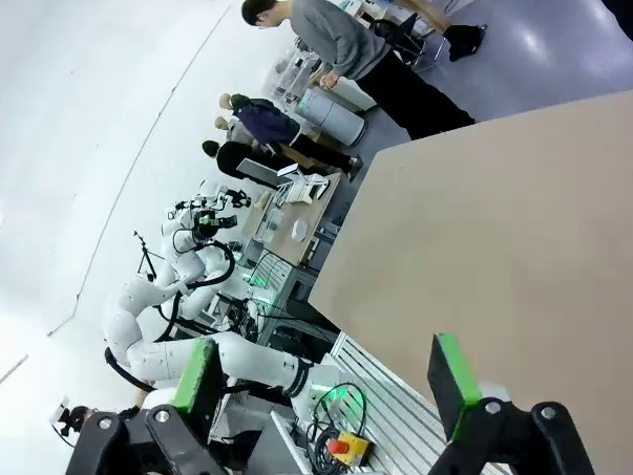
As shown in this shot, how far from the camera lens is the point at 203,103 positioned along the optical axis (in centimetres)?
369.4

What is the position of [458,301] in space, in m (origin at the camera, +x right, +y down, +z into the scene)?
(0.257, 0.115, 0.646)

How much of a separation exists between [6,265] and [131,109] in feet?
7.274

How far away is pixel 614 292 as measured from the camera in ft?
1.219

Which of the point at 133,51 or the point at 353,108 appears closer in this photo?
the point at 133,51

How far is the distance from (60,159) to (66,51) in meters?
1.173

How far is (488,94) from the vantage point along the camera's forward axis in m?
2.394

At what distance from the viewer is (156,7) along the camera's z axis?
329.2 centimetres

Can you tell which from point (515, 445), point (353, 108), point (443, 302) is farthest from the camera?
point (353, 108)

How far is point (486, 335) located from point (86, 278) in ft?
13.184

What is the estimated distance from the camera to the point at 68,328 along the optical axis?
3.499m

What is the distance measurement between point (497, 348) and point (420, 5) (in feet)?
10.252

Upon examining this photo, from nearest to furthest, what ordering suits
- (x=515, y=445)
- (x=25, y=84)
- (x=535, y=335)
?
(x=515, y=445) → (x=535, y=335) → (x=25, y=84)

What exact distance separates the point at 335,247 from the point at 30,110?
12.274ft

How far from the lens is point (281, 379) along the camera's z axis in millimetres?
1060

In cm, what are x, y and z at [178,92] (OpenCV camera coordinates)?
(-143.2, -151.9, 358.2)

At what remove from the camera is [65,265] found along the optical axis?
3.401m

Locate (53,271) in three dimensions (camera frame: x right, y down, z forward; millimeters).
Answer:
(-2817, 352, 3353)

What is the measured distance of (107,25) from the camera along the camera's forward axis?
3127 millimetres

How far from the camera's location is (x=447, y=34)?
9.565 ft

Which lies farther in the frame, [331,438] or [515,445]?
[331,438]

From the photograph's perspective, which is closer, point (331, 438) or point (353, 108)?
point (331, 438)

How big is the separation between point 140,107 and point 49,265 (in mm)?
1945
